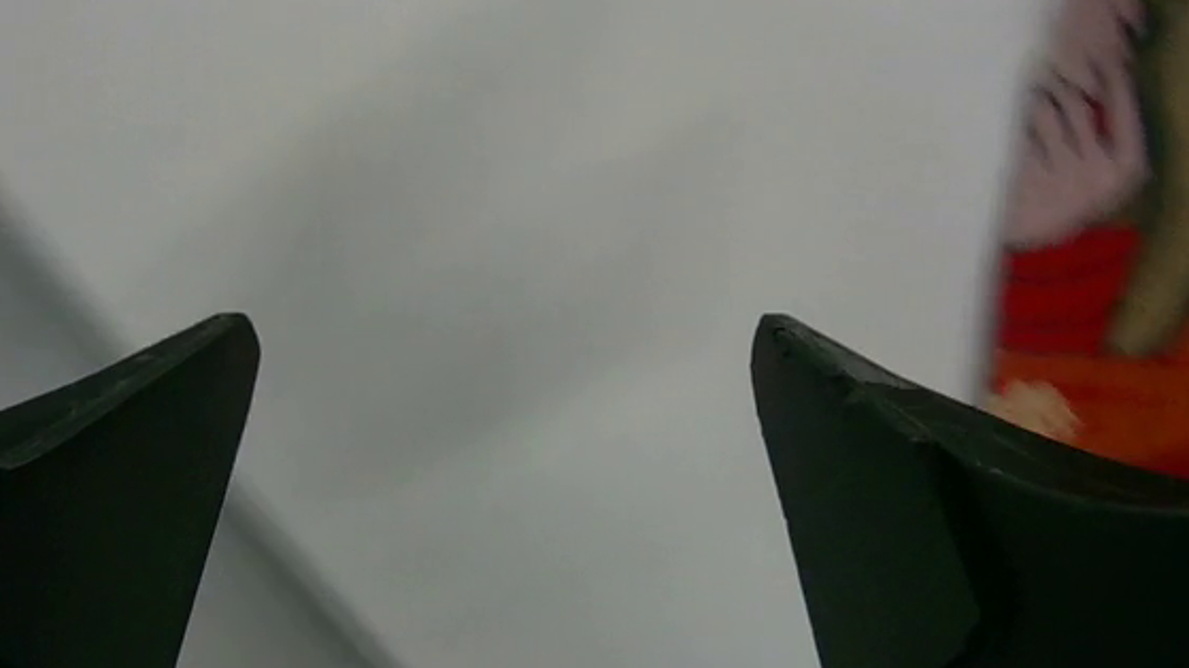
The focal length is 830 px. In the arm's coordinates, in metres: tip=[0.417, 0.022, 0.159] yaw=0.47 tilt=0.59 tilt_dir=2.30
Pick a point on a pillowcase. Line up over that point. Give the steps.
Pillowcase: at (1111, 143)
Spot straight below the gripper: (591, 142)
Gap right in the picture ~ 0.162 m
Gap up in the picture ~ 0.011 m
Picture right, in the arm's axes = (cos(yaw), sin(yaw)) = (cos(0.47), sin(0.47)) = (0.892, 0.453)
Picture up, in the arm's axes = (-sin(yaw), cos(yaw)) = (-0.453, 0.892)
Move = gap right * picture right + gap up * picture up = 0.162 * (0.892, 0.453) + 0.011 * (-0.453, 0.892) = (0.140, 0.083) m
New position = tip + move = (0.417, 0.022) + (0.140, 0.083) = (0.557, 0.105) m
Length of the move = sqrt(0.140**2 + 0.083**2) = 0.163 m
Lined up before the move (within 0.02 m)? 0.163 >= 0.02, so no
